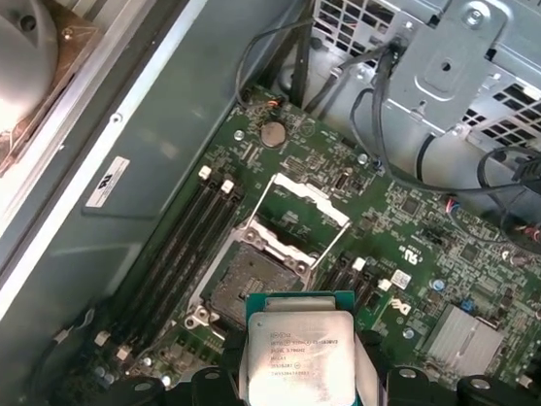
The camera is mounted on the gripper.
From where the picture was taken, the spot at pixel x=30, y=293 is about 0.20 meters away.
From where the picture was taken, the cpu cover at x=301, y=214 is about 0.31 meters away.
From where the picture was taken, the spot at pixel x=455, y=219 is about 0.30 meters away.
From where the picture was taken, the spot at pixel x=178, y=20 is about 0.16 meters away.
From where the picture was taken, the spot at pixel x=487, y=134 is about 0.31 meters away.
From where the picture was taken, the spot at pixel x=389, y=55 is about 0.25 meters away.
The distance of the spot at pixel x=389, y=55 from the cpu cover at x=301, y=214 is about 0.13 meters.
